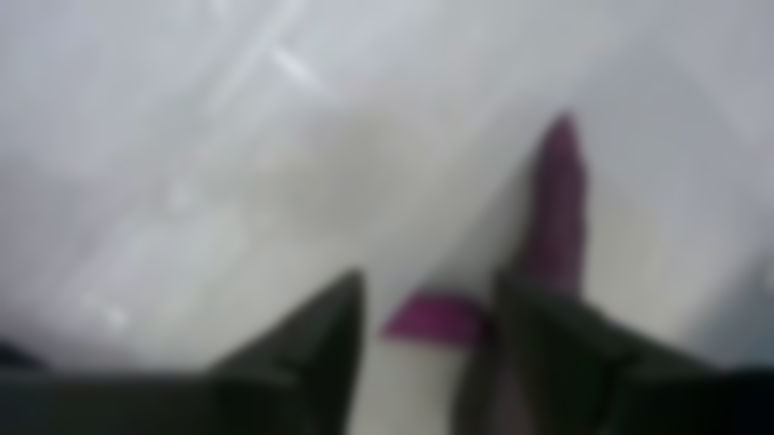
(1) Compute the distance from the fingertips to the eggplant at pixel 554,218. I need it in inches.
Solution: Roughly 3.6 inches.
